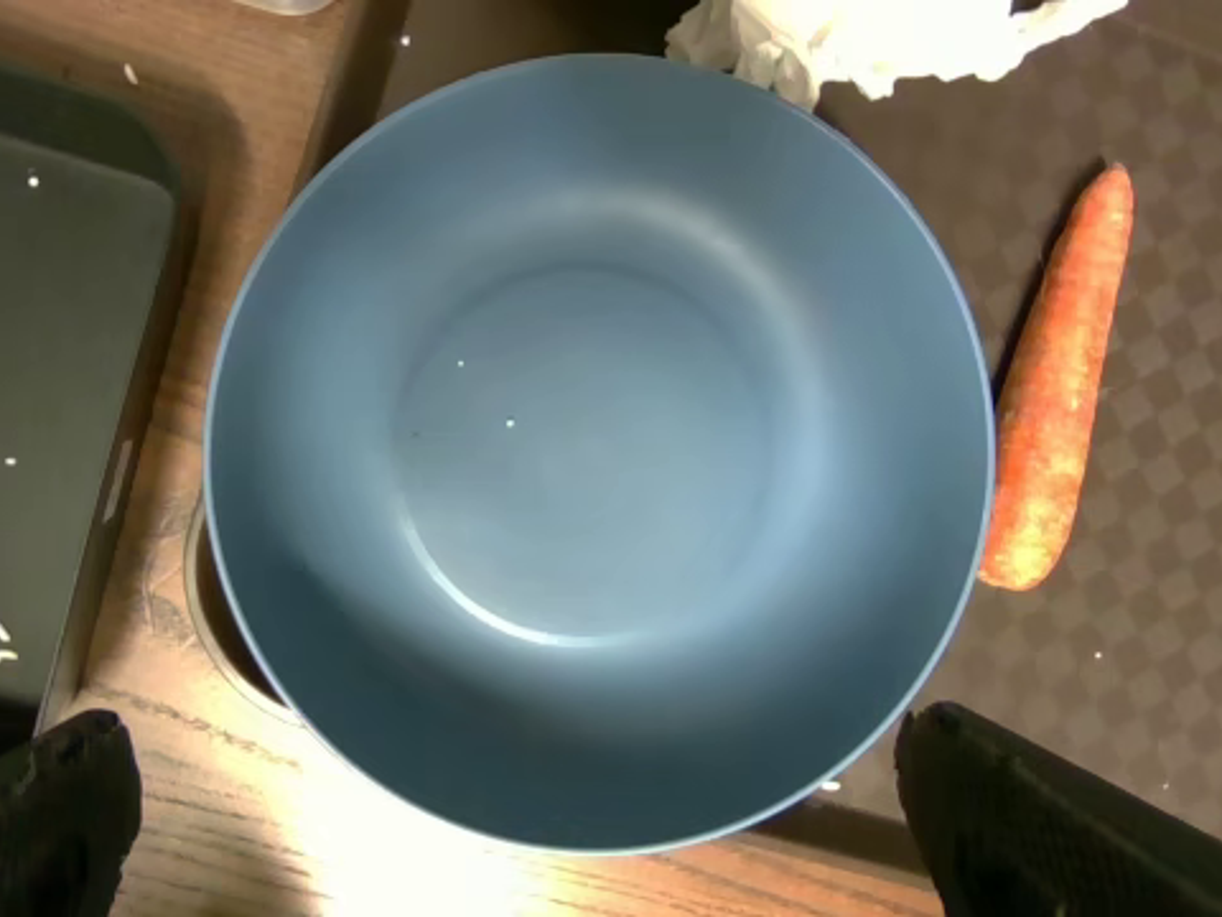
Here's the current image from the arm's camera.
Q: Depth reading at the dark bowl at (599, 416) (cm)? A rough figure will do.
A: 25 centimeters
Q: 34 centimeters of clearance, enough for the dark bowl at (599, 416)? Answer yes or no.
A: yes
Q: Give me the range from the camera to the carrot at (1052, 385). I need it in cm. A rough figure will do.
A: 24 centimeters
